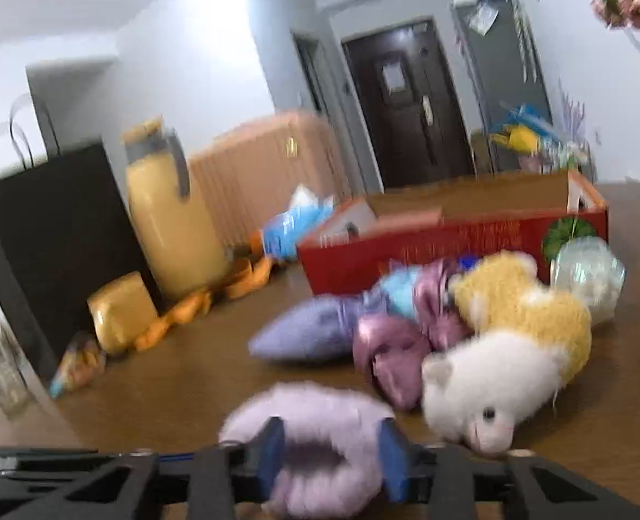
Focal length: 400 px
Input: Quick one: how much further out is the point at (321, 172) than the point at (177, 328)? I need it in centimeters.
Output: Approximately 20.2 centimeters.
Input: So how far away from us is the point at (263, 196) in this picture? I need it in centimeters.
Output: It's 78.4 centimeters away.
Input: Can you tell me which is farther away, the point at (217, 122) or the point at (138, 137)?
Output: My answer is the point at (217, 122).
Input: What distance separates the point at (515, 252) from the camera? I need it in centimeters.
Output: Looks like 35.5 centimeters.
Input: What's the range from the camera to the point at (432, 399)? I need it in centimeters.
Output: Looks like 20.6 centimeters.
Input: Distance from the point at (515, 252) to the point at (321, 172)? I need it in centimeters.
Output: ~45.9 centimeters
